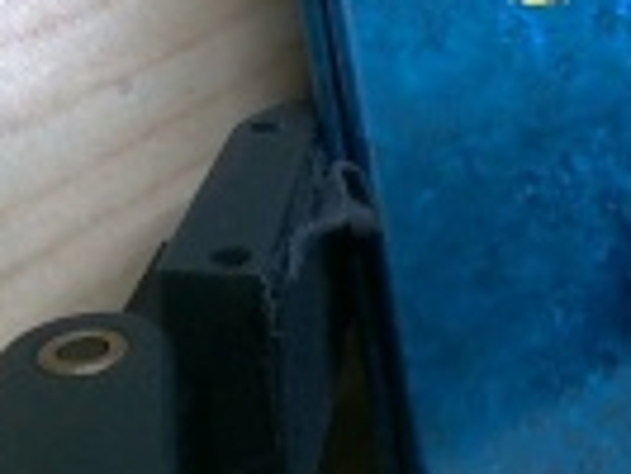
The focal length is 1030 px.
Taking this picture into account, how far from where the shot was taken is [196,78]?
0.368 ft

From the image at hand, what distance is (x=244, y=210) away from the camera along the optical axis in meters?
0.079

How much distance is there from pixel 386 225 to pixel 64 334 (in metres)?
0.028

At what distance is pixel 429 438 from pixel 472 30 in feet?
0.120

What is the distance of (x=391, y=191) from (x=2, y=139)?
0.040 meters

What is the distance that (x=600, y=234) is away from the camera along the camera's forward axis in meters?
0.096

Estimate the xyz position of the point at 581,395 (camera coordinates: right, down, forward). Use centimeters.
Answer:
(2.4, 1.5, 9.3)

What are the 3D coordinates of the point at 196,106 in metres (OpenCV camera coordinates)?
(-0.012, -0.014, 0.112)

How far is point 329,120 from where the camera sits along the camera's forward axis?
0.295 ft

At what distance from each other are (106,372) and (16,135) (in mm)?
41

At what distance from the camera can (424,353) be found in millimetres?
88

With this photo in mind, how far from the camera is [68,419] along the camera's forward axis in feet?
0.220

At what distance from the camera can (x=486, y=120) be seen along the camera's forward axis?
92mm

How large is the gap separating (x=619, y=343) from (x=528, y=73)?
2.7 cm

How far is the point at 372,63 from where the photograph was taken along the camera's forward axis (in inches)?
3.49

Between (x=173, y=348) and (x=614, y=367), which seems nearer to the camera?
(x=173, y=348)

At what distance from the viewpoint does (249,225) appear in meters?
0.077

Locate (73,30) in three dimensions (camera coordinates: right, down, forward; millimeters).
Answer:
(-24, -21, 107)

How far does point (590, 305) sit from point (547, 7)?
0.029 meters

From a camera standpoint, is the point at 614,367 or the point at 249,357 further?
the point at 614,367

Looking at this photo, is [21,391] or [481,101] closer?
[21,391]
